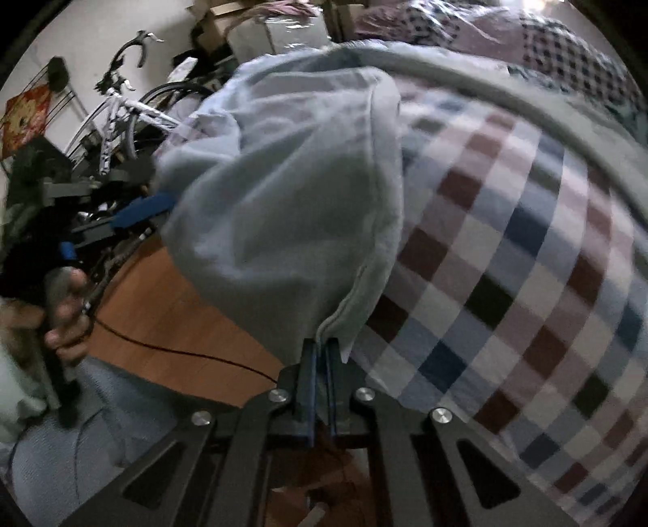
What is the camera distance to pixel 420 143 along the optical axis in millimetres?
143

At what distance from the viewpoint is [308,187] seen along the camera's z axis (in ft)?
0.465

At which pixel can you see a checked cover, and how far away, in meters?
[506, 251], 0.102 meters

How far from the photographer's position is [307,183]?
142 mm

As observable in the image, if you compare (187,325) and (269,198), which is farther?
(187,325)

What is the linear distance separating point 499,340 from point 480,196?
0.260ft

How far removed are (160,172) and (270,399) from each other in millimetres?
219

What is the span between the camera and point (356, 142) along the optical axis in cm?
13.4

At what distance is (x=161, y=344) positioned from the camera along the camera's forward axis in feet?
2.654

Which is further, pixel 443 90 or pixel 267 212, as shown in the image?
pixel 443 90

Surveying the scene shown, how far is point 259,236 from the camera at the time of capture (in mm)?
155

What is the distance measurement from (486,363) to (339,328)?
80mm

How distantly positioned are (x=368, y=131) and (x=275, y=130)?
0.133m

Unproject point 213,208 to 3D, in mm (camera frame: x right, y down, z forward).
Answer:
(-80, -56, 171)

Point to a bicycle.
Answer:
(126, 105)

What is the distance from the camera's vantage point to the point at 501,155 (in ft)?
0.377

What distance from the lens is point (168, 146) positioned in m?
0.430

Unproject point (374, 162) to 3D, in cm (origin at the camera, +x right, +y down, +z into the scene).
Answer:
(3.0, -6.7, 12.6)

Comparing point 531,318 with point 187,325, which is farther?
point 187,325
